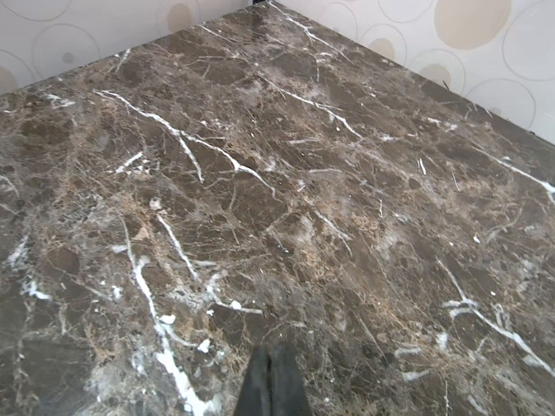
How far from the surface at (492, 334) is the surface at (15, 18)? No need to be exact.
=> about 69 cm
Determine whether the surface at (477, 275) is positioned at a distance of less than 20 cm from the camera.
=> no
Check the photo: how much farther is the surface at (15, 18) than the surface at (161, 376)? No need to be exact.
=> about 18 cm
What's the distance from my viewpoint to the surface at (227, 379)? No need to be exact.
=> about 24 cm
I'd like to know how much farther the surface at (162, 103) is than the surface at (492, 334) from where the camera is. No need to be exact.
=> about 14 cm
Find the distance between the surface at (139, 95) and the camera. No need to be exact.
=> about 43 cm
